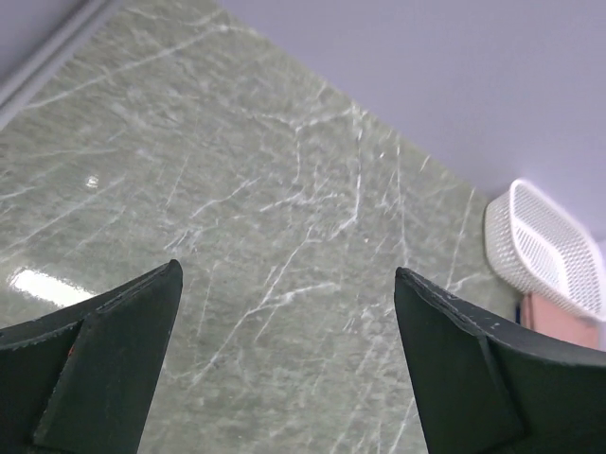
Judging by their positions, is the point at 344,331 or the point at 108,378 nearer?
the point at 108,378

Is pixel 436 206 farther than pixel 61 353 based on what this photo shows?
Yes

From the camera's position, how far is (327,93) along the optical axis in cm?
71.4

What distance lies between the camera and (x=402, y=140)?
788mm

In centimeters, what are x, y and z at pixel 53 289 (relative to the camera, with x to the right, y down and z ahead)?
(-25.7, 6.3, 38.0)

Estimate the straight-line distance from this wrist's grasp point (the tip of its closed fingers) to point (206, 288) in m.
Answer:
0.34

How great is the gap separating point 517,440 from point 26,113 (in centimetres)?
53.7

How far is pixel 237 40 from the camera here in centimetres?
63.9

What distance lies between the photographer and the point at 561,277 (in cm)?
92.6

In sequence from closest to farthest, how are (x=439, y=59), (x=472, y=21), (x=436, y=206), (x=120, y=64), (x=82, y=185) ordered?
(x=82, y=185)
(x=120, y=64)
(x=472, y=21)
(x=439, y=59)
(x=436, y=206)

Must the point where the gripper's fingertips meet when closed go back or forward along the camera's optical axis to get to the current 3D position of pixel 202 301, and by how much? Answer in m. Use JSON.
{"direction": "forward", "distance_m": 0.306}

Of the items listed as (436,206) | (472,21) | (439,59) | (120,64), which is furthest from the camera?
(436,206)

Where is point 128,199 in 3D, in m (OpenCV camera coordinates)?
(-0.212, -0.037, 0.452)

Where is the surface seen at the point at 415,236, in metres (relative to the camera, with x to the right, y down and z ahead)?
(0.215, 0.014, 0.700)

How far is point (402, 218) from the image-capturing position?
701 millimetres

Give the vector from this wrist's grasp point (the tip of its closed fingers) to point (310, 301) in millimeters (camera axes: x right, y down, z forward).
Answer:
(18, 86, 384)

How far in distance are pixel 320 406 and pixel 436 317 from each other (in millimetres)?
435

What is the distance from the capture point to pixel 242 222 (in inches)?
20.56

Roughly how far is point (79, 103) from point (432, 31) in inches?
21.17

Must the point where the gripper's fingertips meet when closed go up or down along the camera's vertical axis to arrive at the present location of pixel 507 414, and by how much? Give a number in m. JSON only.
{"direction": "down", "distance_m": 0.016}

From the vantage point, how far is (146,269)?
1.426 ft

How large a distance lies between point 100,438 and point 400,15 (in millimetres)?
671

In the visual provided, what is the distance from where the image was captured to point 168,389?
0.40 metres

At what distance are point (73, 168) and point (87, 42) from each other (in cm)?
19.5

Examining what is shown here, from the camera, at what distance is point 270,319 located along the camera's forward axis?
493 mm

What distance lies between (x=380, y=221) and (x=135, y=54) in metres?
0.47

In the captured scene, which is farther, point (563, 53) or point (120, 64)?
point (563, 53)
